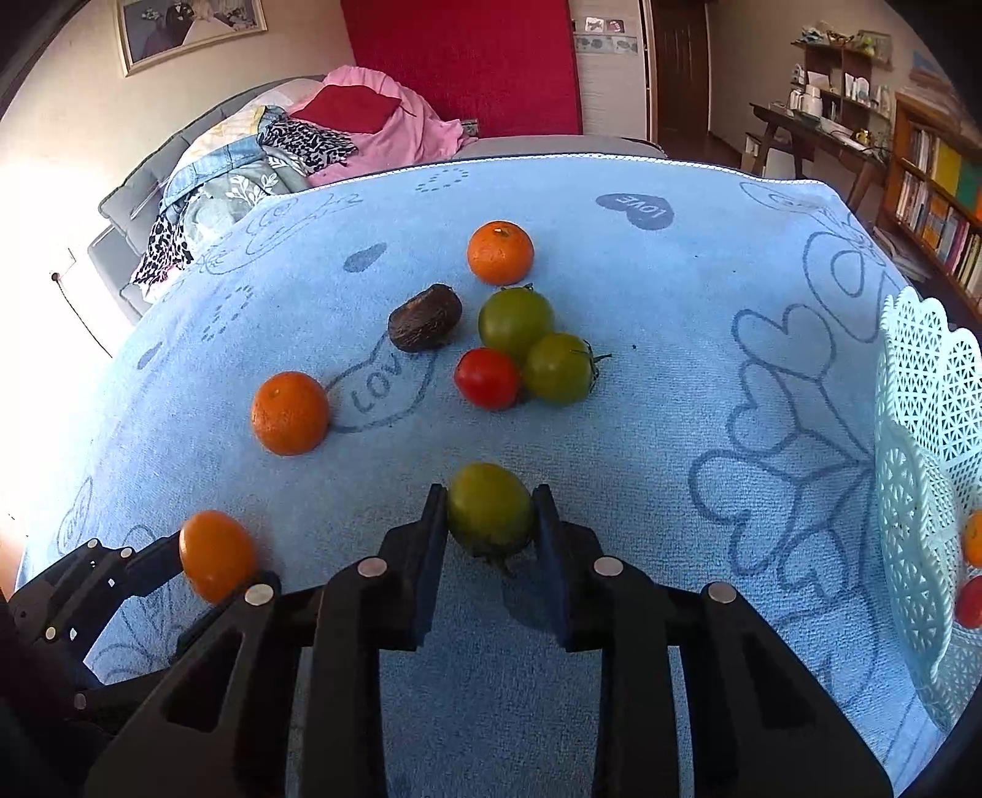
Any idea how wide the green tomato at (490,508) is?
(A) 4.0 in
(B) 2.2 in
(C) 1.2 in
(C)
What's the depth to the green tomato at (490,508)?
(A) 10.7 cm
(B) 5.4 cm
(A)
